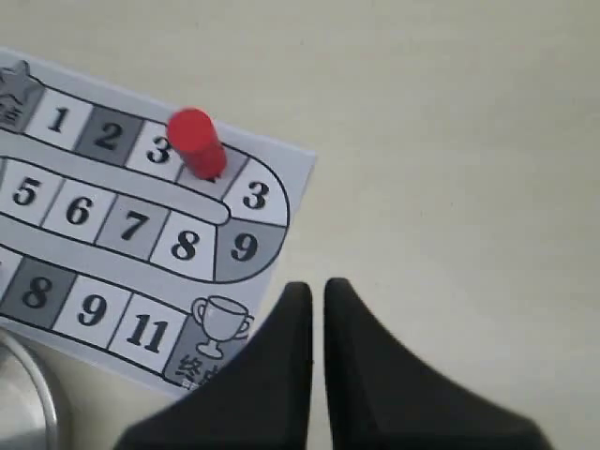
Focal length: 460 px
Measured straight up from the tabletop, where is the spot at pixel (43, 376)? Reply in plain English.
It's 1.4 inches up.
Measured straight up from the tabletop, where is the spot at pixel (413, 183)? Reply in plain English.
It's 0.0 inches up.
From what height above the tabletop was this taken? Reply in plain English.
The camera is at 14.1 inches.
